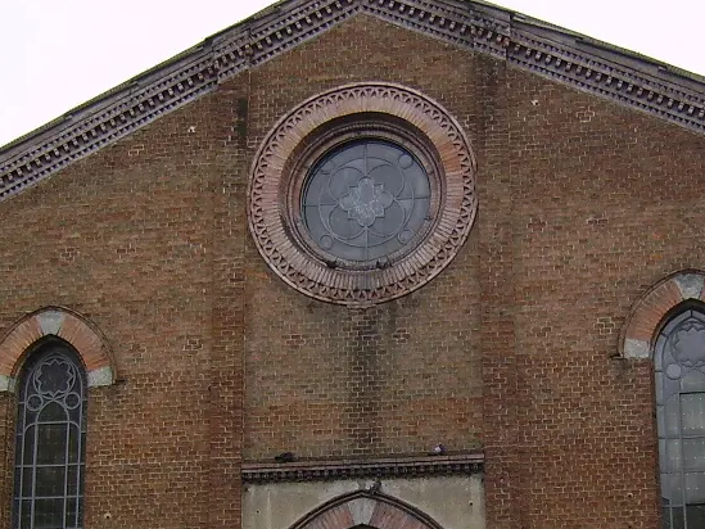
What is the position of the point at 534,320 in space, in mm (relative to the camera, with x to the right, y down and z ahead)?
(2546, 776, 21186)

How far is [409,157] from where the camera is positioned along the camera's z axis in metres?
22.8

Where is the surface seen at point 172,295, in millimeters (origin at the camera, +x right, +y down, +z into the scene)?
(-2619, 468, 22553)

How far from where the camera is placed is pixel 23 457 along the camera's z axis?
22.6 m

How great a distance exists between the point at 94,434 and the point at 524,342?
6375 mm

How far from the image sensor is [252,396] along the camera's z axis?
71.4ft

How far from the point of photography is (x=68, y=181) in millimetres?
23621

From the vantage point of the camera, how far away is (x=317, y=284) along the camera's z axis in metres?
22.1

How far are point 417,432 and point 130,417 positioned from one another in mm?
4254

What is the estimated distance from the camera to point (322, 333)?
21815mm

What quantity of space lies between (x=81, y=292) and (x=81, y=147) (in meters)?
2.29

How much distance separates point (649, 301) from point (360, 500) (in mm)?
4851

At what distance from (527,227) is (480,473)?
142 inches

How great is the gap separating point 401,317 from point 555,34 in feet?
15.5

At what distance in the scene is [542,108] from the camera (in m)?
22.3

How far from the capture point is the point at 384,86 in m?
22.8

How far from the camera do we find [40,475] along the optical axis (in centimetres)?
2244

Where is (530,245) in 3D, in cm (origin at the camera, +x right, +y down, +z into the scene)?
(253, -27, 2159)
